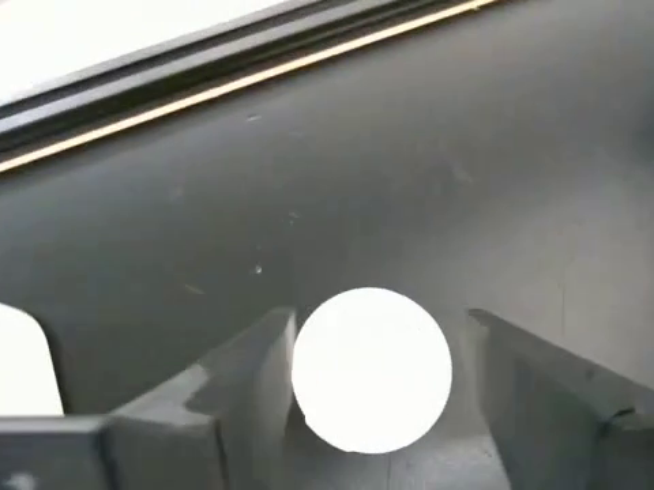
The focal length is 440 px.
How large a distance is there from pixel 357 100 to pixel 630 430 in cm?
19.1

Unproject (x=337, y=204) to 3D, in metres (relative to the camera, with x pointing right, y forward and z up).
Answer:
(0.005, 0.204, 0.019)

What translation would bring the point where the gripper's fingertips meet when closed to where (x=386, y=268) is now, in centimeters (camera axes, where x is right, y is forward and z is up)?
(1.3, 8.7, 1.0)

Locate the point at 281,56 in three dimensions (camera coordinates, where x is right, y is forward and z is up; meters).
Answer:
(-0.022, 0.219, 0.093)

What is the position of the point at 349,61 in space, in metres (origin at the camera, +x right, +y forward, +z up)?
(0.012, 0.223, 0.093)

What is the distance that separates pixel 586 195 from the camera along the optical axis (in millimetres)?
204

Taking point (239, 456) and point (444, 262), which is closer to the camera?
point (239, 456)

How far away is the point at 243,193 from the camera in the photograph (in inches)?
8.10

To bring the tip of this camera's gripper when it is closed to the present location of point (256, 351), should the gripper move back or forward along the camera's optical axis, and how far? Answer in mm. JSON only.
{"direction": "back", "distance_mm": 30}

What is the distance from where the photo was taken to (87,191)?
20.7cm

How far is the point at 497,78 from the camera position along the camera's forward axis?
22.0 cm

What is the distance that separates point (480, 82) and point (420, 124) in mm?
40

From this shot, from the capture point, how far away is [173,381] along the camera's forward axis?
6.8 centimetres

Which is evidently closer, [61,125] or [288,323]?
[288,323]

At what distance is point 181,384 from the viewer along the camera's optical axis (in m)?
0.067

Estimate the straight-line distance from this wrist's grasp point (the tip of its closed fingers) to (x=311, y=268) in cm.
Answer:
9.0

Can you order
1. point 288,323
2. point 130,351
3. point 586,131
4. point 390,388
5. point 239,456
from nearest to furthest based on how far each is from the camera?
point 239,456
point 288,323
point 390,388
point 130,351
point 586,131

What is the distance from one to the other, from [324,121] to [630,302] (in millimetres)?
163

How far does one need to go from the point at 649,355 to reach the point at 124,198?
24.4 cm

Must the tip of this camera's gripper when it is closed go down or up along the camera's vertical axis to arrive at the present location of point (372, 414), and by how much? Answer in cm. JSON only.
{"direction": "down", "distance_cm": 2.6}

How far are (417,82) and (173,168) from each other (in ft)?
0.414

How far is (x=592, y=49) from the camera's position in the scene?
0.224m

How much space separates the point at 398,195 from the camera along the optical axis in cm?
20.5

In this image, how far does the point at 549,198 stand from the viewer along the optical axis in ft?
0.668

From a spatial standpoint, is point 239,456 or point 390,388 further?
point 390,388

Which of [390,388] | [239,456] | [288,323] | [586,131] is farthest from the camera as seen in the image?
[586,131]

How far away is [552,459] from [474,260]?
5.29 inches
